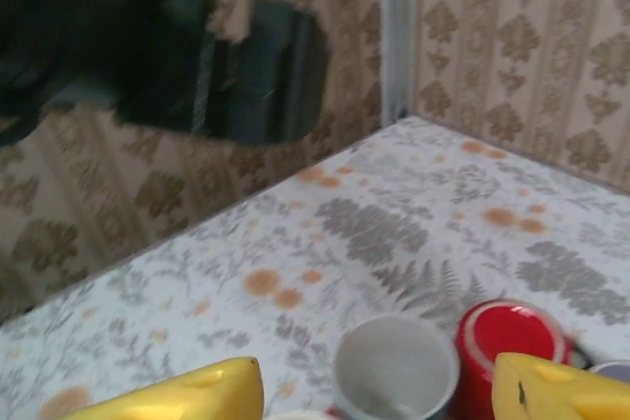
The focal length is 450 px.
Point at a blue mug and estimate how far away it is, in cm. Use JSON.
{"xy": [395, 364], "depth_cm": 32.3}
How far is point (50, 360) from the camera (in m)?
0.42
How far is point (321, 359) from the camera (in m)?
0.42
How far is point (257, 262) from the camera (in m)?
0.52
